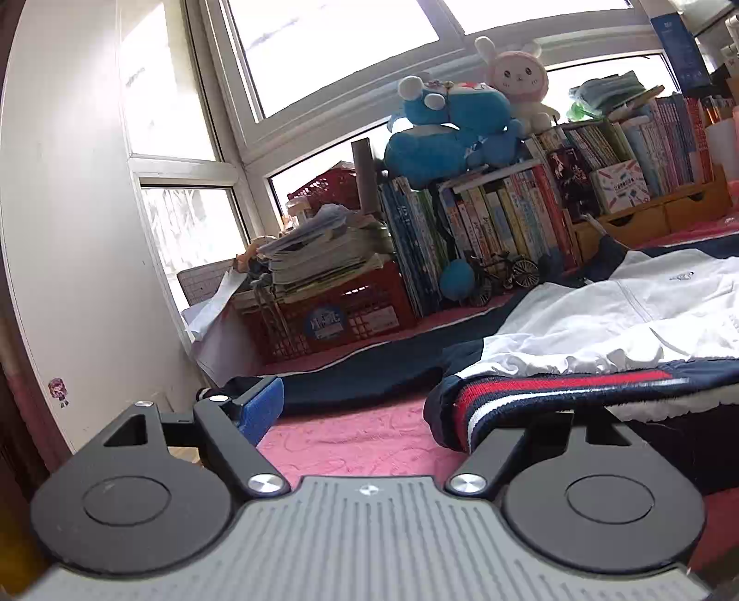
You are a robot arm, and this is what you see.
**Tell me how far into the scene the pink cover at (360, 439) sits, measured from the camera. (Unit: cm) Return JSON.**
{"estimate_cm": 31.7}

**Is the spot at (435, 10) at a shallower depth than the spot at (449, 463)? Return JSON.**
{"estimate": false}

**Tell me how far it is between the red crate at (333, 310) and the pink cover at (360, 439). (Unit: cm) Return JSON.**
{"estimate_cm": 41.4}

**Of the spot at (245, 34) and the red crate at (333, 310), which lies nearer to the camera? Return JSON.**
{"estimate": "red crate at (333, 310)"}

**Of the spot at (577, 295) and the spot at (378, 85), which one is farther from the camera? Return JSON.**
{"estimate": "spot at (378, 85)"}

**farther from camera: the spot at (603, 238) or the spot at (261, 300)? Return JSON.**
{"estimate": "spot at (261, 300)"}

